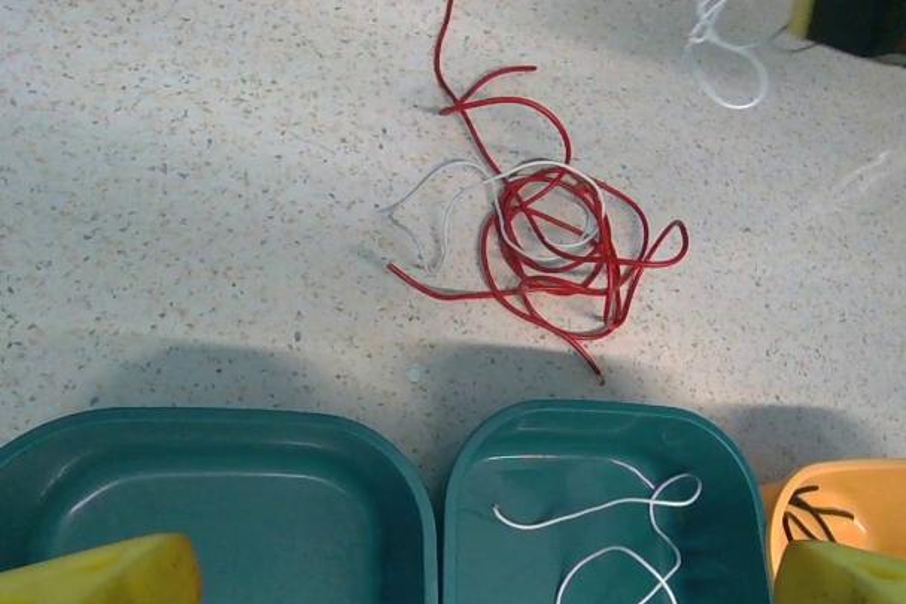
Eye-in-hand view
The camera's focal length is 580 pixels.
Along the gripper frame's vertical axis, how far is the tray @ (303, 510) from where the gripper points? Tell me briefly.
You'd move 11.5 cm down.

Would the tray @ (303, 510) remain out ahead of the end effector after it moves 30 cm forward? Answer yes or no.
No

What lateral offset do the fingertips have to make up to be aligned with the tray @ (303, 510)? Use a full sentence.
To be in line with the tray @ (303, 510), the fingertips should slide 8.6 cm to the left.

